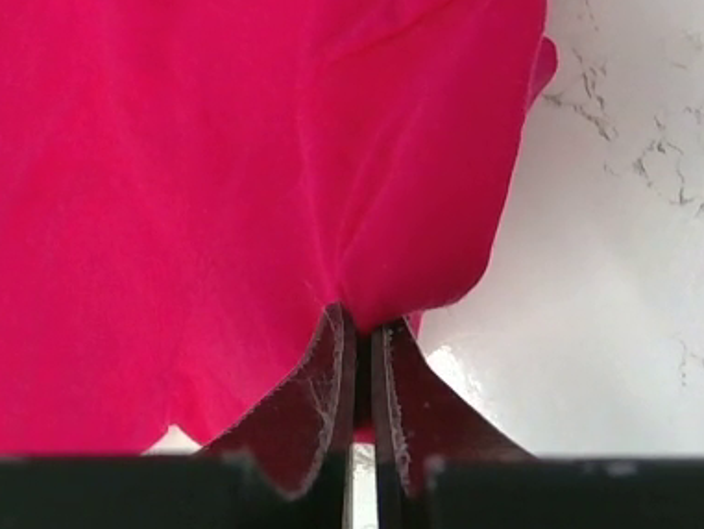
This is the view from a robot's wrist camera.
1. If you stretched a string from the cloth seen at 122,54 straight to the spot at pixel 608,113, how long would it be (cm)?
18.2 cm.
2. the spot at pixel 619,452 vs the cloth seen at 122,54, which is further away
The cloth seen at 122,54.
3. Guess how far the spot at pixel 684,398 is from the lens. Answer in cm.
22.8 cm.
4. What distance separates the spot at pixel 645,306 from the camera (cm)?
22.8 cm.
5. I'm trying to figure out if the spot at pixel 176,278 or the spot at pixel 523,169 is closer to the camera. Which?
The spot at pixel 523,169.
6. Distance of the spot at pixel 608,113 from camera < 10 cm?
No.
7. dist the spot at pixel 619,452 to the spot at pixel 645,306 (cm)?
5.0 cm.
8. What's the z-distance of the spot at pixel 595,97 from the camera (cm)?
22.5 cm.
